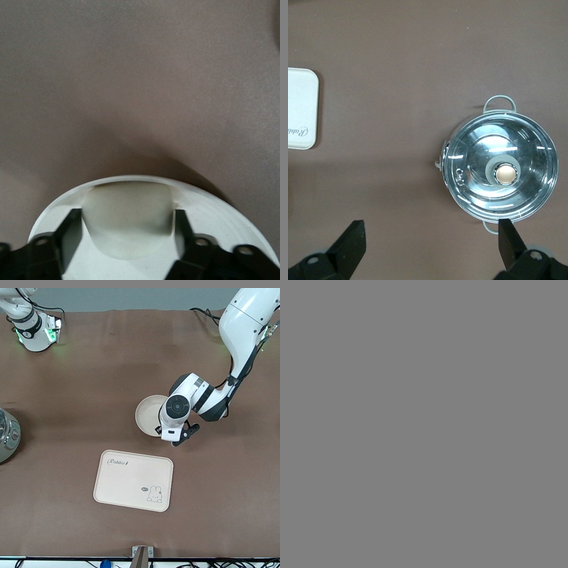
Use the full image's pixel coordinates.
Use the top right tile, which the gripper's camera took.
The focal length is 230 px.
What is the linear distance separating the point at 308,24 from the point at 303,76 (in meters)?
0.141

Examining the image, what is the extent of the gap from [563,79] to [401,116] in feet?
1.432

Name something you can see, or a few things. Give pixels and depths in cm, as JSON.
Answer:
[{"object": "pot", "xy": [500, 171], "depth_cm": 42.1}]

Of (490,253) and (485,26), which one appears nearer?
(485,26)

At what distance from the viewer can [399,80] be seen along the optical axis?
2.012ft

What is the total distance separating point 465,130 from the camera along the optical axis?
0.476m

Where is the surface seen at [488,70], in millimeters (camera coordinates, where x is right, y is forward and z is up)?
(158, 581, 181)

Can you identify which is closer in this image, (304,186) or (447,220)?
(447,220)

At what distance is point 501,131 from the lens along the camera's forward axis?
542mm

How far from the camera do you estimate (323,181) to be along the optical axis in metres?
0.663

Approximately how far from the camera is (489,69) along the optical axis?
58.0cm

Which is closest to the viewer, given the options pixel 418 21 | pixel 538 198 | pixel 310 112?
pixel 538 198

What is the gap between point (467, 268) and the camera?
2.051ft

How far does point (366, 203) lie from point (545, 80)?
58.9 centimetres

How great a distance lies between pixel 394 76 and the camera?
2.016 feet

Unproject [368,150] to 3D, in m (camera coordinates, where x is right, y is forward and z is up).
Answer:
(-0.162, 0.639, -0.030)

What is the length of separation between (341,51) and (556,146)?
0.631m

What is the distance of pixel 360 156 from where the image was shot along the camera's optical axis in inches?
25.32
